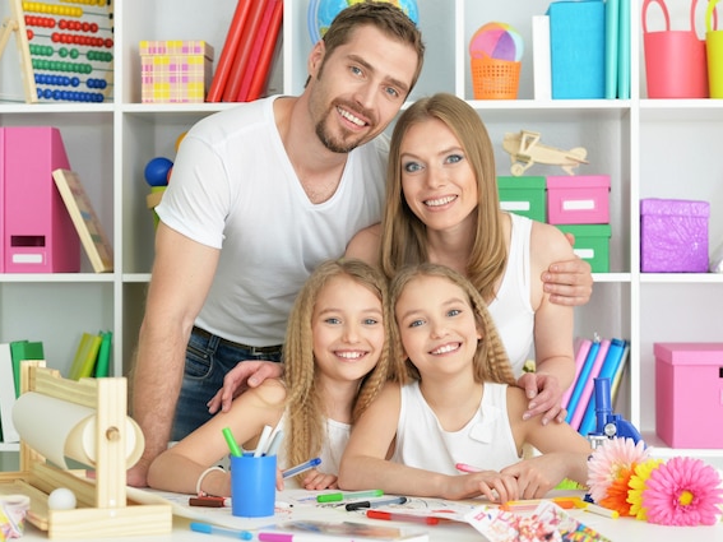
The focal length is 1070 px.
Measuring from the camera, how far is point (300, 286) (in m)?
2.32

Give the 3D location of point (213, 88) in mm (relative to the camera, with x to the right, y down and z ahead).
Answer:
(-399, -492, 2881)

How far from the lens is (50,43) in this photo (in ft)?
9.99

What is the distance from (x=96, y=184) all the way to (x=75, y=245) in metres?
0.24

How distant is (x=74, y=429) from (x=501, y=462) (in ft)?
2.61

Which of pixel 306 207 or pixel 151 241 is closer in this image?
pixel 306 207

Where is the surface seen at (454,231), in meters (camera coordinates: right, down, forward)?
(0.18, -0.08, 2.10)

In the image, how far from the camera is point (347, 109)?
2139 mm

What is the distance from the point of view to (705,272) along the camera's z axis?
2.83m

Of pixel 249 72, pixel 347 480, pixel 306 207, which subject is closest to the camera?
pixel 347 480

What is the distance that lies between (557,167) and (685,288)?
1.68 ft

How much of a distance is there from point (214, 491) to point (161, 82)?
1656 mm

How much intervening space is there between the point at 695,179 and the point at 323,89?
1.40 metres

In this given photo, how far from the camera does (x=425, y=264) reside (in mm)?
1912

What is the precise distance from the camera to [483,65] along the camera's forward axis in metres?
2.80

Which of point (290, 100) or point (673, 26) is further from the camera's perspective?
point (673, 26)

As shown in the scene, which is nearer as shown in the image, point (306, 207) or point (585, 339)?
point (306, 207)

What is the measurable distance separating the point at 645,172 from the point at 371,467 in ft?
5.94

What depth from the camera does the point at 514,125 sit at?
10.1ft

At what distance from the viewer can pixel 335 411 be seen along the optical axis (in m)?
1.86

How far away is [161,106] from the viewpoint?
2867mm

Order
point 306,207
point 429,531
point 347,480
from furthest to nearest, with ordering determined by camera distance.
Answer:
point 306,207, point 347,480, point 429,531

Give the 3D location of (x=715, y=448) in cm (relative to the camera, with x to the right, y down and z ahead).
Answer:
(90, 45, 273)
